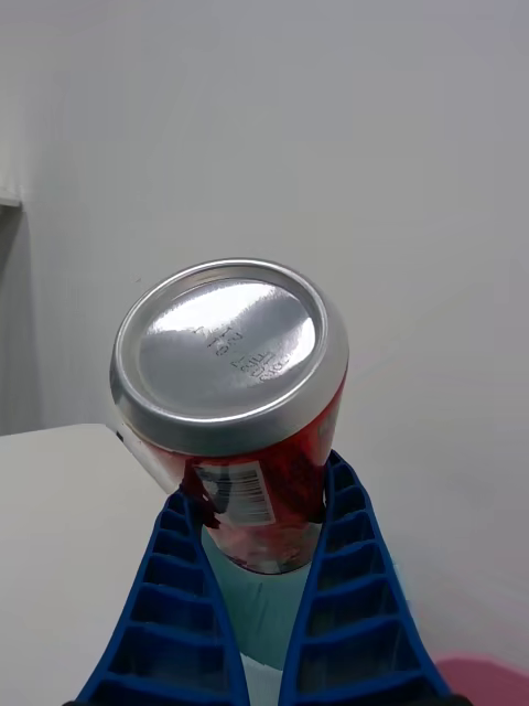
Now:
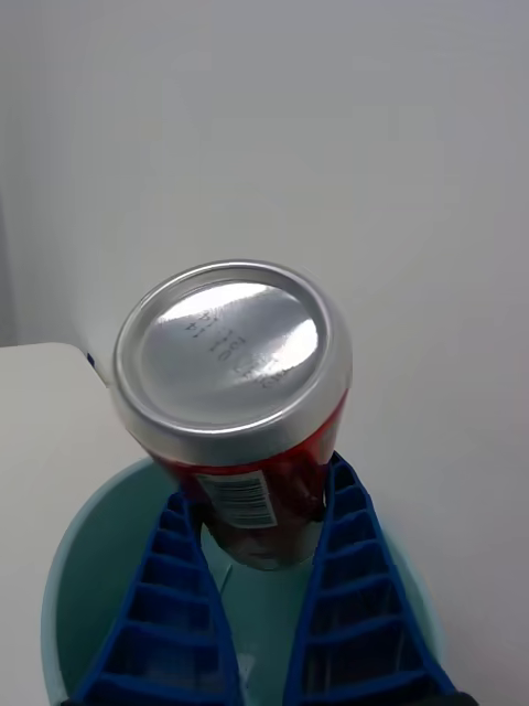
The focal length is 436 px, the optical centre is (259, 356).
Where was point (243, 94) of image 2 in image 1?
[251, 240]
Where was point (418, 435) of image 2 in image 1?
[389, 471]
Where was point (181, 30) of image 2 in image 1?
[203, 195]
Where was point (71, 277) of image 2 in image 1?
[102, 367]
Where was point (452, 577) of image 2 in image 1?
[424, 576]
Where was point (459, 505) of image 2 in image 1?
[422, 520]
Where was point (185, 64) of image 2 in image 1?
[207, 217]
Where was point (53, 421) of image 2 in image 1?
[96, 490]
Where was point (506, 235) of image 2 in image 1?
[427, 335]
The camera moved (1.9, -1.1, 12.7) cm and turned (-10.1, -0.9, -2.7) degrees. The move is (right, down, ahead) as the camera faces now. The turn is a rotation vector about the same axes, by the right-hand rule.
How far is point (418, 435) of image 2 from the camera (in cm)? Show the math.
Match in image 1: (389, 471)
Lens distortion: small
With the camera's turn undone = (389, 471) rotated by (10.1, 0.9, 2.7) degrees = (389, 398)
Shift in y = 398 - 435 = -37 px
Pixels from centre = 398 - 356 = 42 px
Depth = (focal length * move down - pixels from centre * move ahead) / shift = (436 * (-1.1) - 42 * 12.7) / (-37) = (-479.6 - 533.4) / (-37) = -1013 / (-37) = 27.4 cm
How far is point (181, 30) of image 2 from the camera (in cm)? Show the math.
Match in image 1: (203, 195)
Lens distortion: too large to triangulate
Estimated depth ~ 38.9 cm
